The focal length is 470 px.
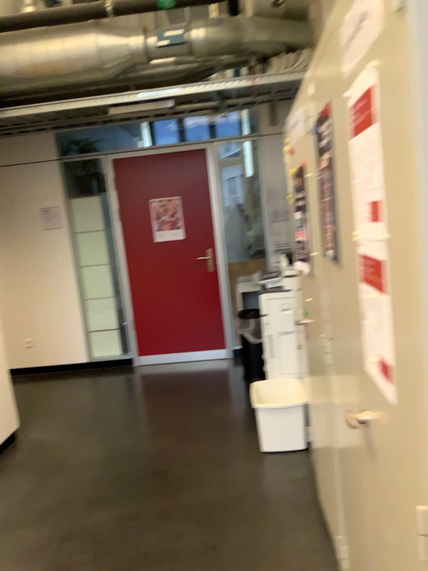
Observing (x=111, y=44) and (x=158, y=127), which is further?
(x=158, y=127)

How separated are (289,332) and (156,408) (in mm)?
1307

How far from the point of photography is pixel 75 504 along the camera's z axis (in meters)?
2.54

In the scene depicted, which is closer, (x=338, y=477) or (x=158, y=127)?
(x=338, y=477)

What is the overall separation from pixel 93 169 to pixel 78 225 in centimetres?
59

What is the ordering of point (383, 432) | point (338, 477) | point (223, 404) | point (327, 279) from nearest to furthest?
point (383, 432) → point (327, 279) → point (338, 477) → point (223, 404)

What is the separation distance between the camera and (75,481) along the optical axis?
277 cm

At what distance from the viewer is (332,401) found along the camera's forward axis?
1.76 m

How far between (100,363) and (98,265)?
1.03 meters

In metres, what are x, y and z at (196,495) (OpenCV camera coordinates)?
(-0.09, 1.14, 2.50)

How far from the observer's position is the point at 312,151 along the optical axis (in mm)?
1708

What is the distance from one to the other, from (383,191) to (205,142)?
12.9 feet

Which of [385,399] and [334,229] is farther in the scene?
[334,229]

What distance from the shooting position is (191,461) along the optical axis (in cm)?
285

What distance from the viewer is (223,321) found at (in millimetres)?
4797

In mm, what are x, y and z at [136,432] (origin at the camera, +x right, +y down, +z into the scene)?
(-546, 1087, 3342)

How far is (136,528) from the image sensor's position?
227 centimetres

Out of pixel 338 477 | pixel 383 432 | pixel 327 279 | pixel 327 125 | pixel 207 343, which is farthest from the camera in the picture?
pixel 207 343

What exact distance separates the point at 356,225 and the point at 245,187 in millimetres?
3737

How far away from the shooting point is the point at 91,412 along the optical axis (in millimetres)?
3768

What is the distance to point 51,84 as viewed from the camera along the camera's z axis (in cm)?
345

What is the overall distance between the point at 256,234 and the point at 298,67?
1.70 metres

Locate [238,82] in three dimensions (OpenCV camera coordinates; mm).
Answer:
(182, -1403, 3367)
